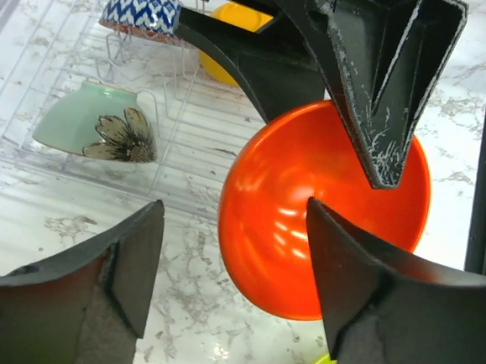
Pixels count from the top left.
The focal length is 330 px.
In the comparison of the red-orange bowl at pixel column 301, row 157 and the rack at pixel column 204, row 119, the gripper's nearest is the red-orange bowl.
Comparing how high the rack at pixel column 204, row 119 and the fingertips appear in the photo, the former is higher.
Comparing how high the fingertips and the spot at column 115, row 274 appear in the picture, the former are higher.
